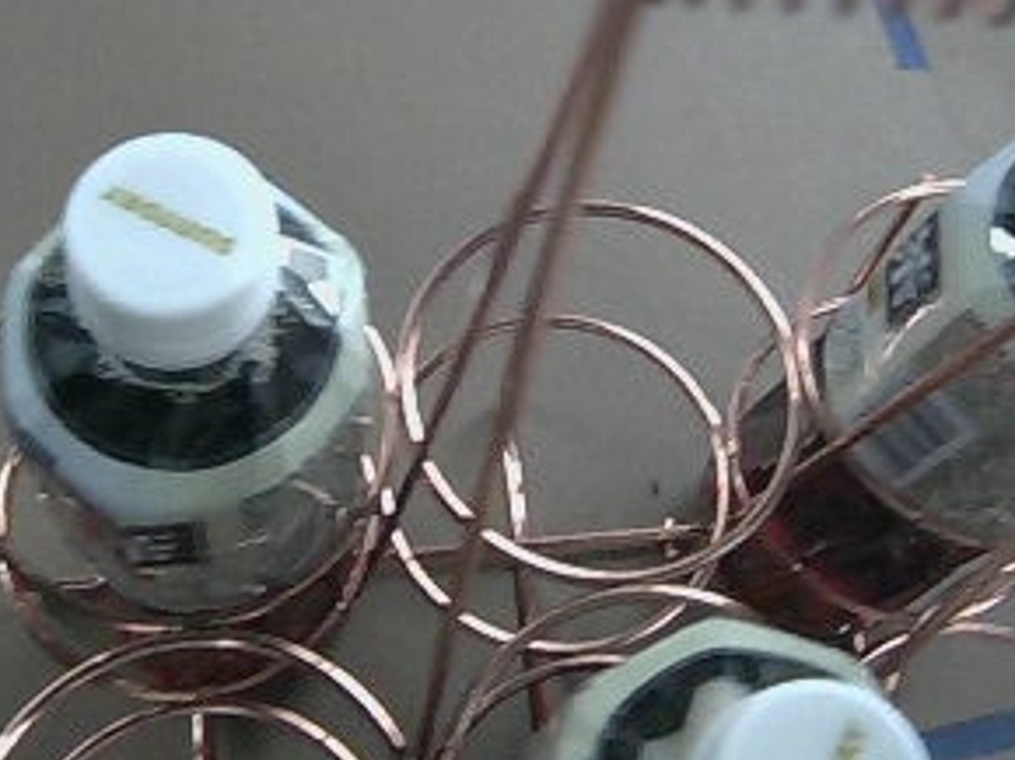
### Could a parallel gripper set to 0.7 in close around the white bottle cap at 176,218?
no

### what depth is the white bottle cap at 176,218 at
9.0 in

